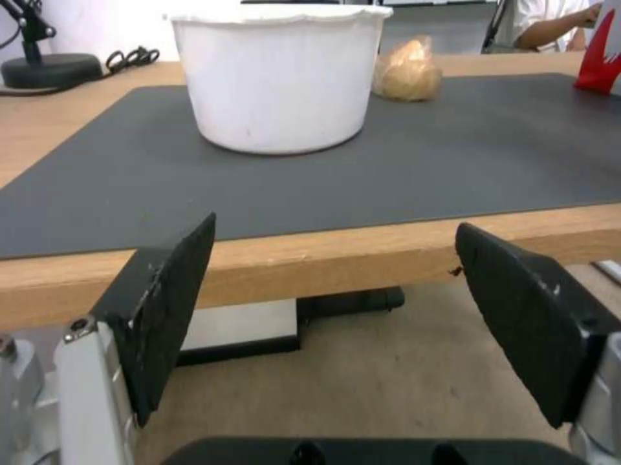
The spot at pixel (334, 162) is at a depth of 30.1 cm.
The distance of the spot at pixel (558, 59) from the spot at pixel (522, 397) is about 77.7 cm.
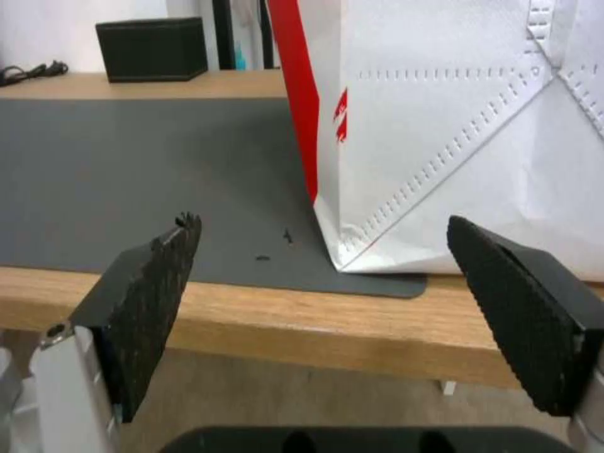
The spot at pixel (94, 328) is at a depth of 7.2 cm.
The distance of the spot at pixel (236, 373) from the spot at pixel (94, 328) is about 111.5 cm.
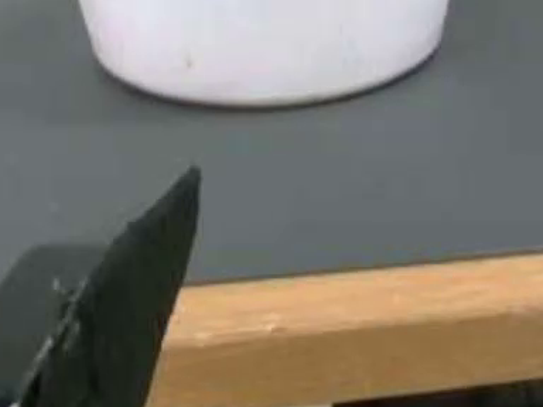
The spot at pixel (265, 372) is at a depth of 23.2 cm.
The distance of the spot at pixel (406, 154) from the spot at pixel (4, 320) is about 21.7 cm.
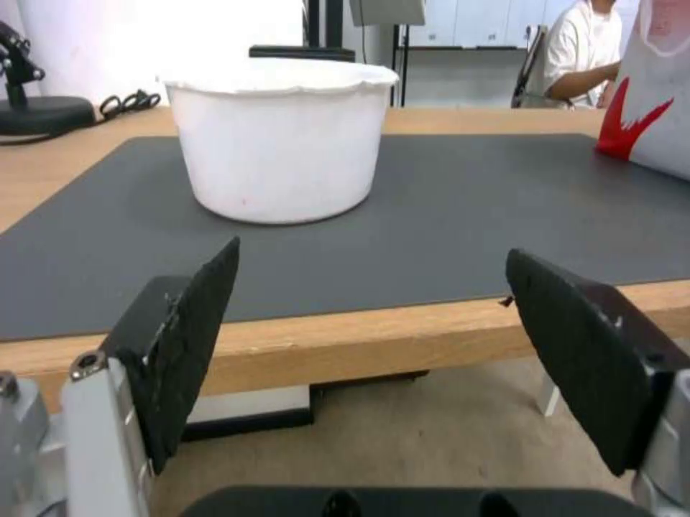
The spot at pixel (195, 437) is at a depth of 107.9 cm.
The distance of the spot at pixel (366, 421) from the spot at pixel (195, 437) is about 54.5 cm.
